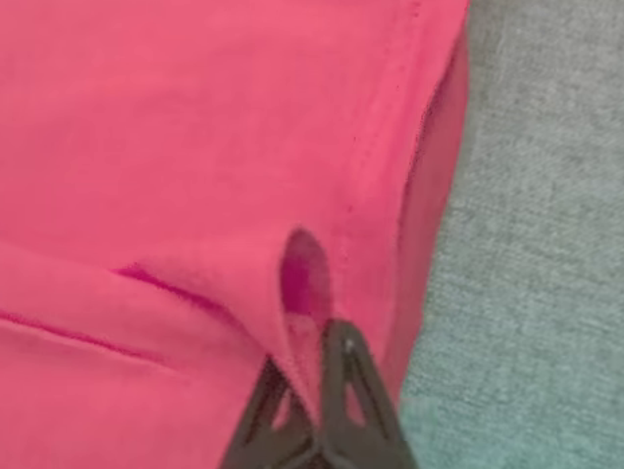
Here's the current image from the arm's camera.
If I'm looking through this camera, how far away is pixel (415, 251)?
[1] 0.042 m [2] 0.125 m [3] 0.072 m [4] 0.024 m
[2]
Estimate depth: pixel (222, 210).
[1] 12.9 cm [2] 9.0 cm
[1]
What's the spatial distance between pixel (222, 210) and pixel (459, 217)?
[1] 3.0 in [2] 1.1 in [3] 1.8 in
[3]
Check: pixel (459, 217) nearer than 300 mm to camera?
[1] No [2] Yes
[2]
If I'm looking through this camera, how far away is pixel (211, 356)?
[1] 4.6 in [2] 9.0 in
[1]
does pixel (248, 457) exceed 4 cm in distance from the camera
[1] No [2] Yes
[2]
